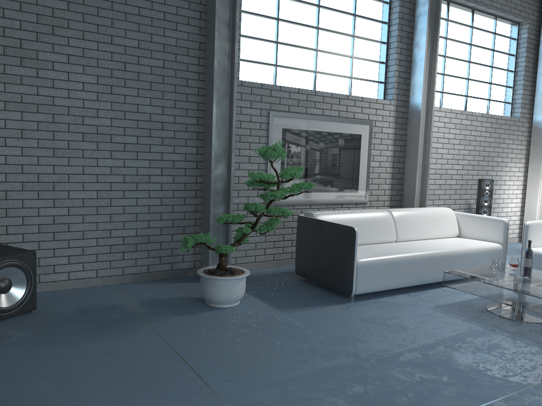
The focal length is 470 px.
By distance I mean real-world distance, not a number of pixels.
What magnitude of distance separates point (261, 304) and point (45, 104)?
8.04 feet

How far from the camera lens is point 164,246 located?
15.0ft

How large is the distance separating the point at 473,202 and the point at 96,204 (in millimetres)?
5393

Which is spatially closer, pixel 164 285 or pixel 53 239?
pixel 53 239

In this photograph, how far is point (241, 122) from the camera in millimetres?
4864

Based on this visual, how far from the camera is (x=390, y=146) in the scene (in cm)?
601

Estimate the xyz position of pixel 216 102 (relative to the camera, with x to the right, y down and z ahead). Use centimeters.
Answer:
(-52, -96, 447)

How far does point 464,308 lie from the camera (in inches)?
159

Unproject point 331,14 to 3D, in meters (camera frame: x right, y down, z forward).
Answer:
(0.72, -2.24, 5.56)

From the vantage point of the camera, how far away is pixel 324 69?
18.3 ft

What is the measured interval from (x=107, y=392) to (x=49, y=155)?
232 centimetres

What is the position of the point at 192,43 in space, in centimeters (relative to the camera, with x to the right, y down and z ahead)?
(-75, -154, 451)

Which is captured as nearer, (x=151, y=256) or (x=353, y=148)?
(x=151, y=256)

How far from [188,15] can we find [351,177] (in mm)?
2614

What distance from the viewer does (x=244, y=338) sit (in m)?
3.18

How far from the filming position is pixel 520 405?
7.96 feet

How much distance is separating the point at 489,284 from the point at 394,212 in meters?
1.59

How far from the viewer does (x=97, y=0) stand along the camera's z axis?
13.2 feet

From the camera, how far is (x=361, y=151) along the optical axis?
5743 mm

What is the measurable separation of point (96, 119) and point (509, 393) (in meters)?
3.69

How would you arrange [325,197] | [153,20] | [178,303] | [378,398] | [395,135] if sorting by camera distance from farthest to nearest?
[395,135], [325,197], [153,20], [178,303], [378,398]

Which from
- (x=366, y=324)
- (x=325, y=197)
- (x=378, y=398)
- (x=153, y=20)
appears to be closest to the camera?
(x=378, y=398)

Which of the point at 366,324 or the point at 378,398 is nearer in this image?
the point at 378,398
